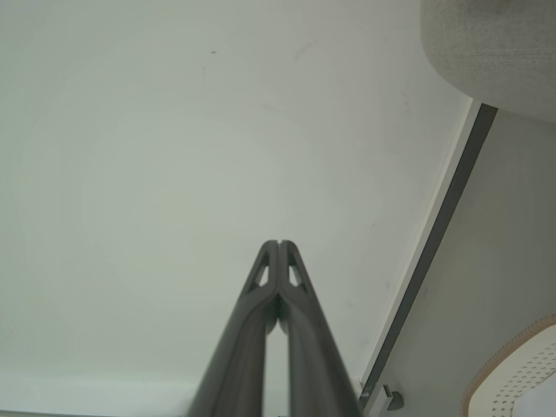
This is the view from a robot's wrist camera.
Question: Find the real distance, not the image one, between the seat @ 544,63 and the basket @ 538,359.
[A] 29 inches [B] 50 inches [C] 16 inches
Answer: C

Question: Compared to the seat @ 544,63, how much farther from the lens is the basket @ 538,359? Round it.
Answer: 7 inches

Question: What's the 3D distance pixel 536,30 to pixel 189,373?
[A] 29 inches [B] 11 inches [C] 18 inches [D] 45 inches
Answer: D

Question: If I'm looking through this camera, how far away is pixel 160,286?
[A] 30 inches [B] 13 inches [C] 19 inches
Answer: A

Question: How much is the distance from pixel 479,334 to pixel 496,38?
[A] 53 inches [B] 24 inches
Answer: B

Question: Of pixel 536,30 and pixel 189,373, which lies nearer to the camera?
[A] pixel 536,30 [B] pixel 189,373
Answer: A

Question: Tell me the distance from the viewpoint to pixel 496,38.
[A] 17 inches [B] 35 inches [C] 4 inches [D] 9 inches
Answer: D

